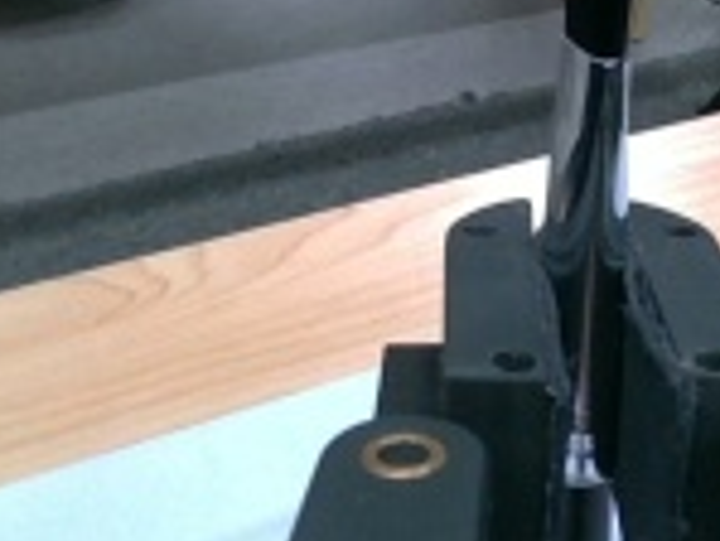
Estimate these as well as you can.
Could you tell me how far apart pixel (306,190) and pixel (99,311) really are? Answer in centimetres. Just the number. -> 104.1
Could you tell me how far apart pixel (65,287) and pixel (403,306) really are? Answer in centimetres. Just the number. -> 11.2
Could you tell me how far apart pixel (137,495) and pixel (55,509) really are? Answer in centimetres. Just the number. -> 2.0
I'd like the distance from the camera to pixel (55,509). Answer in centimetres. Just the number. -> 26.9
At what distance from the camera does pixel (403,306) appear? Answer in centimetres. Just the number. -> 34.6
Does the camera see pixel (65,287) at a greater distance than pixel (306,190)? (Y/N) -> N
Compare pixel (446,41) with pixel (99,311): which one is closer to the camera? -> pixel (99,311)
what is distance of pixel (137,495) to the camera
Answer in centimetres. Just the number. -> 27.1
